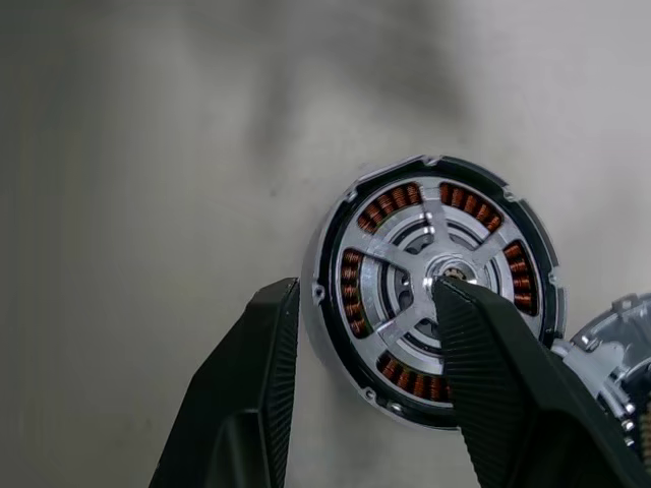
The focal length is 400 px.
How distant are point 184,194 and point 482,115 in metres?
0.13

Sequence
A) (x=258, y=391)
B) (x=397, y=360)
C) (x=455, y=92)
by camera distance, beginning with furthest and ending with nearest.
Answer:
(x=455, y=92) → (x=397, y=360) → (x=258, y=391)

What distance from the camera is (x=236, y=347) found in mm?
70

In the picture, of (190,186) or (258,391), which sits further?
(190,186)

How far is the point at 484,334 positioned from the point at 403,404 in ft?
0.20

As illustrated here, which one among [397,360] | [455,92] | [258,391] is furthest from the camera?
[455,92]

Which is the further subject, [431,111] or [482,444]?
[431,111]

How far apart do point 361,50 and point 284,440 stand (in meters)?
0.15

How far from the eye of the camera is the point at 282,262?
0.457 feet

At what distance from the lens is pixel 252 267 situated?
13.7cm

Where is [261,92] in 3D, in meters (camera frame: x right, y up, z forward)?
(-0.022, 0.057, 0.151)

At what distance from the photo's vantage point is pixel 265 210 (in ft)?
0.47

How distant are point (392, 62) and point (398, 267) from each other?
93mm

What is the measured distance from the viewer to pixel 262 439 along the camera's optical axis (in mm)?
60

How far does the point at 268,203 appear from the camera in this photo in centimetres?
14.3

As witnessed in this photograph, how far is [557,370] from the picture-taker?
0.204 feet

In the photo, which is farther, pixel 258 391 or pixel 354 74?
pixel 354 74

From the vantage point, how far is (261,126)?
148 mm

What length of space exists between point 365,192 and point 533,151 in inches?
3.62

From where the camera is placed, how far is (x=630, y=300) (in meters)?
0.13

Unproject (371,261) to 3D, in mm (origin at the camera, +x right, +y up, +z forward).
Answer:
(17, -6, 132)

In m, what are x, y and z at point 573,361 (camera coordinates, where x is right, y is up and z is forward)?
(0.082, -0.038, 0.129)
